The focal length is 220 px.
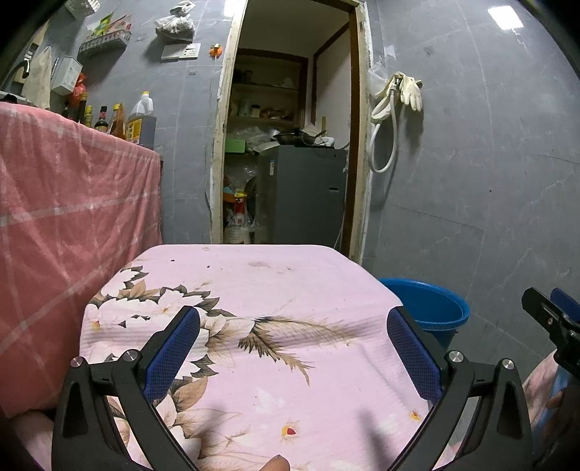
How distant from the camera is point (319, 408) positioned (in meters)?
0.14

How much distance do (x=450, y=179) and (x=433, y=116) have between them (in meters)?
0.30

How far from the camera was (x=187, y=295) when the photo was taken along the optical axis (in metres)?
0.27

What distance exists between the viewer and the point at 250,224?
6.151 feet

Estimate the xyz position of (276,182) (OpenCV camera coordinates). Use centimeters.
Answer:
(-9.0, -37.3, 129.3)

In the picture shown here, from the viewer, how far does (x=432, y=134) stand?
2.395 ft

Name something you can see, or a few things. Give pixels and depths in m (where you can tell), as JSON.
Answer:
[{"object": "grey fridge", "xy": [308, 196], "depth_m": 1.381}, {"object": "pink floral cloth", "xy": [254, 290], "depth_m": 0.307}, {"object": "open doorway", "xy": [290, 145]}]

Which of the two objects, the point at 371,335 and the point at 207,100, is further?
the point at 207,100

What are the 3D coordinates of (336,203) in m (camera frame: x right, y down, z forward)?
(0.305, -0.278, 1.466)

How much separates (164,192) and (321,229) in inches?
39.58

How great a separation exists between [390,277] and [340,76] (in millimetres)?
1559

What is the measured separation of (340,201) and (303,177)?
0.32m

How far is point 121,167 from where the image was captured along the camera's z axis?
0.35m

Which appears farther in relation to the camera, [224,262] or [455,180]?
[455,180]

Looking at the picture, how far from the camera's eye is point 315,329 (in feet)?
0.74

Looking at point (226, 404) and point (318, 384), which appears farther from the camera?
point (318, 384)

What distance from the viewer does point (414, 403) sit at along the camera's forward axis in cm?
13.6

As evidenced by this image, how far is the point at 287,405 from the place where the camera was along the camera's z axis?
140 mm
